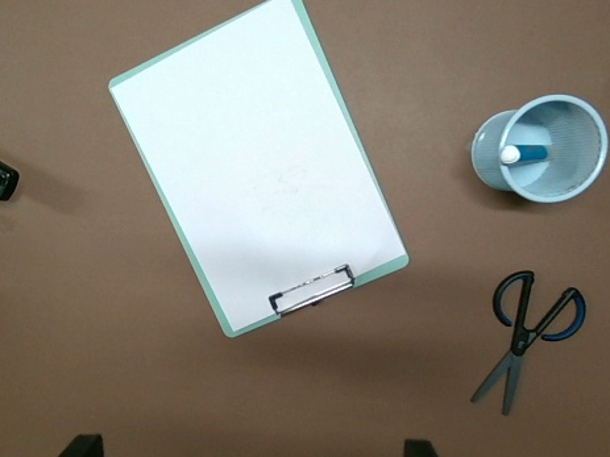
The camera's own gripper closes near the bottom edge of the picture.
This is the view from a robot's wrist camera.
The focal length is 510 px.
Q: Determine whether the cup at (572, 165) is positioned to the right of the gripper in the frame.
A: Yes.
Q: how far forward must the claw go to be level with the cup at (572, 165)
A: 31.8 centimetres.
